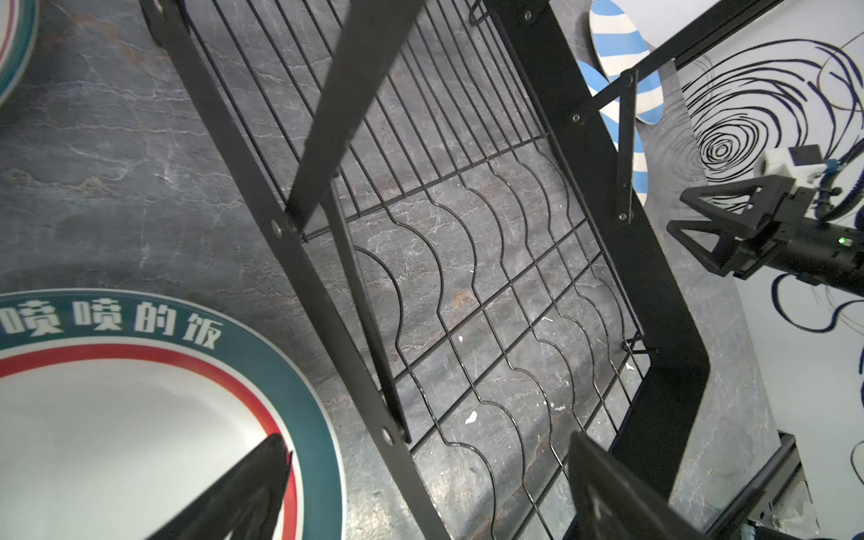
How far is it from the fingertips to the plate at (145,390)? Looks like 13.3 cm.
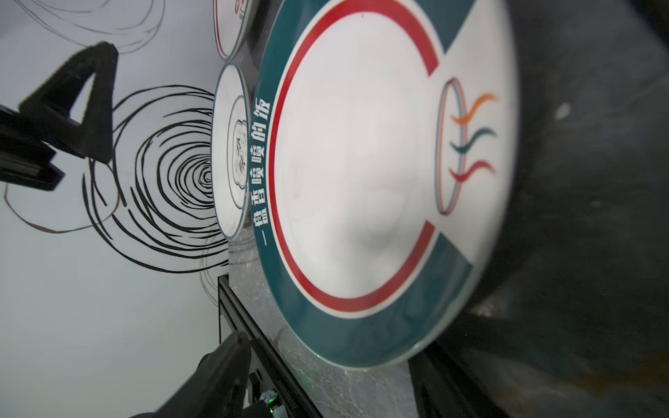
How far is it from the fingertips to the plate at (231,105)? Looks like 32.7 cm.
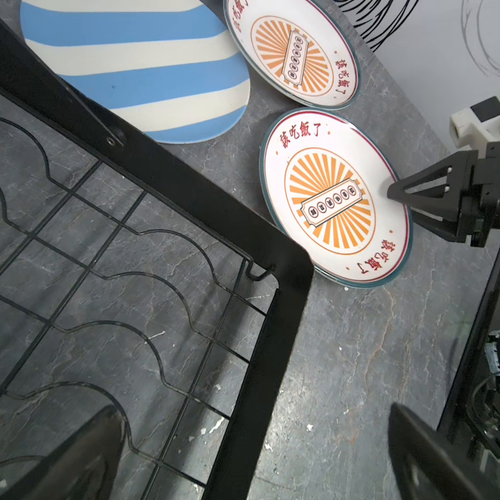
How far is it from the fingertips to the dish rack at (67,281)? Looks like 15.9 cm.
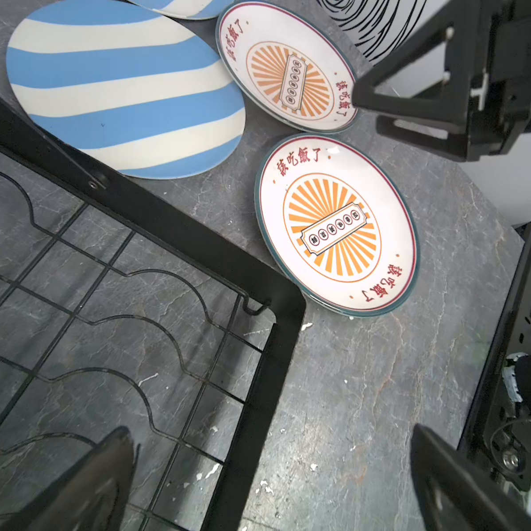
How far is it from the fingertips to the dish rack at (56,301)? Looks like 18.0 cm.
